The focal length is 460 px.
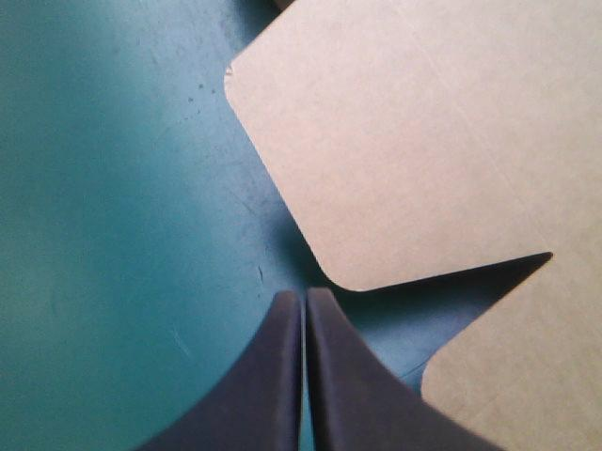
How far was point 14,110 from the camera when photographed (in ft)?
1.098

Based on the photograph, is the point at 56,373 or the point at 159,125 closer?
the point at 56,373

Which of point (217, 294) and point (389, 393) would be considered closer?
point (389, 393)

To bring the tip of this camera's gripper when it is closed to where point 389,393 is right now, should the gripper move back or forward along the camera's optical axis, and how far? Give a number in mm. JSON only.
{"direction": "back", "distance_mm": 48}

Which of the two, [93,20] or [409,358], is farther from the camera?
[93,20]

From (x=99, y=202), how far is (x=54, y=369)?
100mm

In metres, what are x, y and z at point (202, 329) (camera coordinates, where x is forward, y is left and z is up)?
(0.251, 0.051, -0.068)

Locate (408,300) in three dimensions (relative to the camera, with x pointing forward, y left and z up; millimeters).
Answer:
(250, -60, -53)

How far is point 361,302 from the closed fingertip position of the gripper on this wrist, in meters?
0.137

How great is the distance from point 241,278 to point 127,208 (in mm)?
88

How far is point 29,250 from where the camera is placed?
0.920ft

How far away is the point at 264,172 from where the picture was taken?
296 millimetres

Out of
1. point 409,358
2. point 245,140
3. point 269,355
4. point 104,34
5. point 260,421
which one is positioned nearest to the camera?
point 260,421

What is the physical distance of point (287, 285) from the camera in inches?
10.20

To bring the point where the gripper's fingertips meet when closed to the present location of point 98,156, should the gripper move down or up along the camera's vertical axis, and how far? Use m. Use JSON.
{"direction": "up", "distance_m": 0.062}

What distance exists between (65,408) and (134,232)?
0.323ft

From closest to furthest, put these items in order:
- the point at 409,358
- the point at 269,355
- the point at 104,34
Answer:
the point at 269,355
the point at 409,358
the point at 104,34

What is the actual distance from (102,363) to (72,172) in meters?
0.127

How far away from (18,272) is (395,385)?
10.53 inches

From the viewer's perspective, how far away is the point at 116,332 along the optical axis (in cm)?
25.3

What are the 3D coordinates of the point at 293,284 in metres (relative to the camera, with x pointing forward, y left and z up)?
(0.259, 0.002, -0.046)

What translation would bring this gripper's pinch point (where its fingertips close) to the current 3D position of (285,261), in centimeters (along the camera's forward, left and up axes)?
(14.6, 0.8, -0.2)

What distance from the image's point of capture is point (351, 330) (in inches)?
3.71

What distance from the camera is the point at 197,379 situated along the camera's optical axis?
0.239m

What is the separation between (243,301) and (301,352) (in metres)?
0.158

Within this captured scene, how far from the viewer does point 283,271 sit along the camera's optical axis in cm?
26.3

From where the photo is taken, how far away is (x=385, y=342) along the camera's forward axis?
0.240 metres
